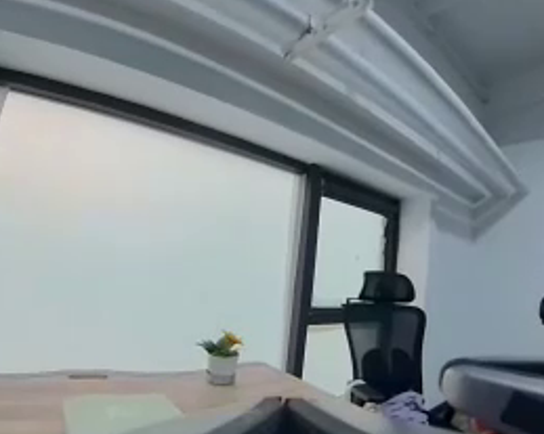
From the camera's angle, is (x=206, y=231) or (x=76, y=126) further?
(x=206, y=231)

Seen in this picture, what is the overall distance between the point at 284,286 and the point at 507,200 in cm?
234.8

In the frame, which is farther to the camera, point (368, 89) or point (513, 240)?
point (513, 240)

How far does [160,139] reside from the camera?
1.449 m

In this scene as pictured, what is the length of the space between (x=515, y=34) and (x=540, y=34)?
23.1 cm

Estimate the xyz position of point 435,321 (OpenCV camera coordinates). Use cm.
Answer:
(129.7, 82.1, 225.3)

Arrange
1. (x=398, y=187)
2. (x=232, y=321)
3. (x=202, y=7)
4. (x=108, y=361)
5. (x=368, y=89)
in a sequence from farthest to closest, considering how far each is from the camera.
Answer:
(x=398, y=187) → (x=232, y=321) → (x=368, y=89) → (x=108, y=361) → (x=202, y=7)

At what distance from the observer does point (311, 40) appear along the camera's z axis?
1126mm

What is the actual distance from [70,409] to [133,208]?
95.3 centimetres

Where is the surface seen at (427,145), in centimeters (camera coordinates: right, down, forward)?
(100.7, -47.7, 193.0)

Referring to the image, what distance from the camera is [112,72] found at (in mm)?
1068

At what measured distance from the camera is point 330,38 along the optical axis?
116.1 cm

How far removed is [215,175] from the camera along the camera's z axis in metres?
1.600

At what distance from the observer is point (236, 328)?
1.573m

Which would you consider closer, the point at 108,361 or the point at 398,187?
the point at 108,361

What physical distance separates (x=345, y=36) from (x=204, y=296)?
1.303 metres

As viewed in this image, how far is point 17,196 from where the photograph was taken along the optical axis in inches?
42.32

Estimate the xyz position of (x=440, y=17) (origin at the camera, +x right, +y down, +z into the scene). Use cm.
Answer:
(138.6, -170.0, 226.1)

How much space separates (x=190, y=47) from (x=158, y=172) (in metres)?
0.569

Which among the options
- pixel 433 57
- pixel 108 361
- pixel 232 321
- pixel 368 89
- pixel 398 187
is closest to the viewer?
pixel 108 361

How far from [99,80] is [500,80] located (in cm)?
359.9

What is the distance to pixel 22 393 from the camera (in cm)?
62.4

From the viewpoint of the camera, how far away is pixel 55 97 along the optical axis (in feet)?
3.778
